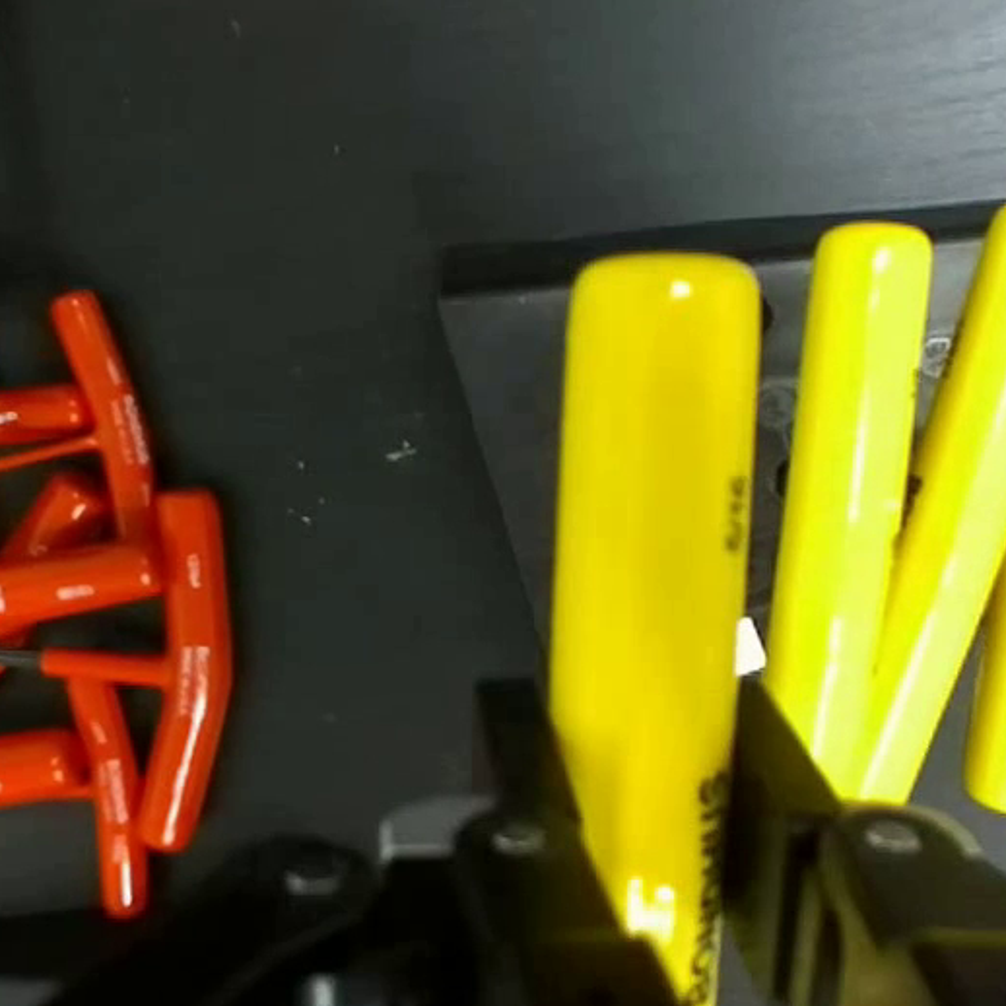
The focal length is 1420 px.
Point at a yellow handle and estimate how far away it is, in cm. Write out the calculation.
Pixel: (663, 346)
Endpoints: (550, 641), (732, 652)
Apparent size = √((732 − 550)² + (652 − 641)²) = 182 px
Real size ≈ 1.9 cm
Distance = focal length × real size / apparent size = 1420 × 1.9 / 182 = 14.8 cm
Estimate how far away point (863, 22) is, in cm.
33.0
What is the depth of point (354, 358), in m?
0.38
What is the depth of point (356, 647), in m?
0.39
